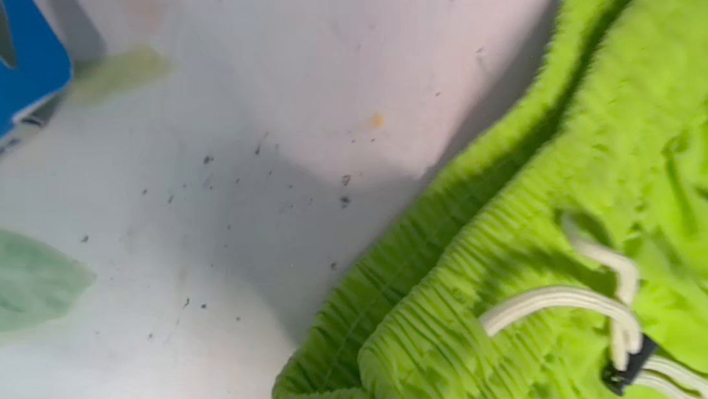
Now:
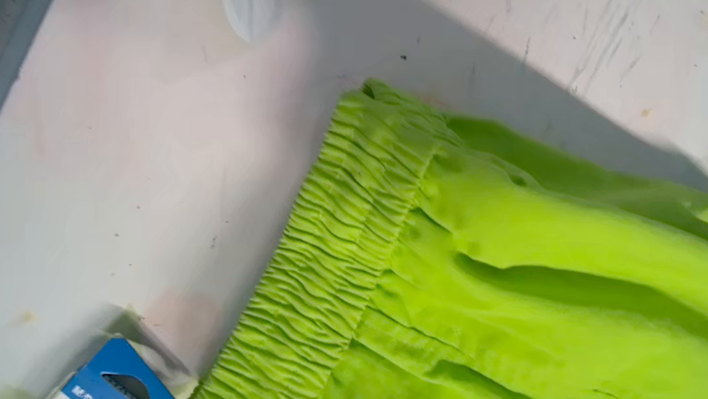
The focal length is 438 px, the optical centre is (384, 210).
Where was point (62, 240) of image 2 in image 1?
out of view
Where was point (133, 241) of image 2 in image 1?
out of view
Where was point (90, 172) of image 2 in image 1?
out of view
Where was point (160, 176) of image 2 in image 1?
out of view
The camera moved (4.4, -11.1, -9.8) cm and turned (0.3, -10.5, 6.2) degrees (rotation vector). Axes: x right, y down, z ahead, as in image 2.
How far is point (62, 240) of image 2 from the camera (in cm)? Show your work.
Match in image 1: out of view, so can't triangulate
Depth ≈ 21.0 cm
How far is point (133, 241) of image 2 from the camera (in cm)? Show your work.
Match in image 1: out of view, so can't triangulate
Depth ≈ 21.6 cm
